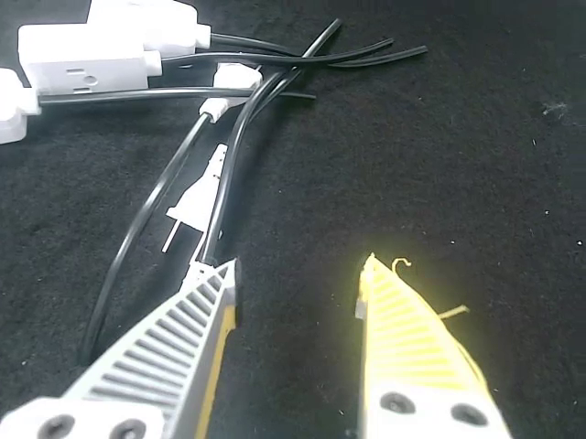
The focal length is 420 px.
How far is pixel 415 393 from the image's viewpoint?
0.077 m

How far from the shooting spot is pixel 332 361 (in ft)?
0.567

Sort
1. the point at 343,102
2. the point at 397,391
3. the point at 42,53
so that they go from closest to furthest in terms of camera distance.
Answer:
1. the point at 397,391
2. the point at 42,53
3. the point at 343,102

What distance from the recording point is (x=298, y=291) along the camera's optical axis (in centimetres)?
18.1

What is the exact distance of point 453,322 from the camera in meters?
0.189

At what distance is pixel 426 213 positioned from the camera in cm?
20.9

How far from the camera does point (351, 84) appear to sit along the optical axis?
23.4 centimetres

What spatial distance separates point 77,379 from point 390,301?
4.65 inches

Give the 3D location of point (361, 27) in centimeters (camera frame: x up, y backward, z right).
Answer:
(11.2, -25.4, 4.8)

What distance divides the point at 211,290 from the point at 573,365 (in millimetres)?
179

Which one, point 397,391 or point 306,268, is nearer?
point 397,391

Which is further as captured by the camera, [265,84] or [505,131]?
[505,131]

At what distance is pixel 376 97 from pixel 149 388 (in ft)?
0.648

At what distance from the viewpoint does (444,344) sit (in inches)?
3.64

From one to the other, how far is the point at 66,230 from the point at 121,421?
12.4cm

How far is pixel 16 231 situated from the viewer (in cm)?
16.9

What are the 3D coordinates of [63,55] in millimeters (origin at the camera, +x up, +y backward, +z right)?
(65, -171, -89)

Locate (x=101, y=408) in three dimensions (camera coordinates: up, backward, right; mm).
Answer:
(-34, -72, -31)

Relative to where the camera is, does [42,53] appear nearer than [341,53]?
Yes

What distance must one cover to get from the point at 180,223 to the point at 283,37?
12.7 centimetres

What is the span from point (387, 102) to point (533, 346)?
0.141 m

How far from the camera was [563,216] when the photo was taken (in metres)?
0.224

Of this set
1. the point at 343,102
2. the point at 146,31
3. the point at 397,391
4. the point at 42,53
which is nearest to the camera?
the point at 397,391
